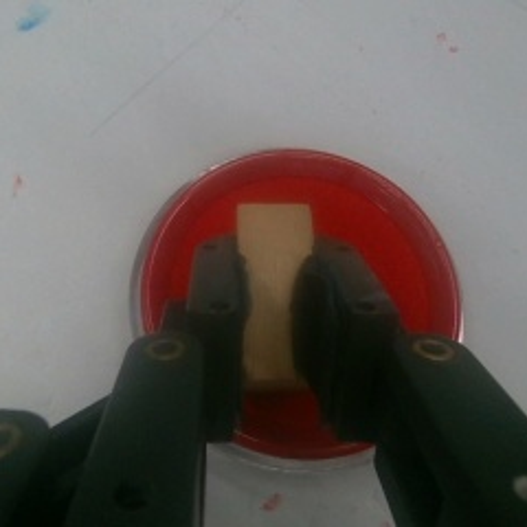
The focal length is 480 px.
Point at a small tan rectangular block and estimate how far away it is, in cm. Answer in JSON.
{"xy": [273, 288], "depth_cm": 9.4}
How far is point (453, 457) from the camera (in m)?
0.05
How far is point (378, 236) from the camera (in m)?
0.12
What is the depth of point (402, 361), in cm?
6.9
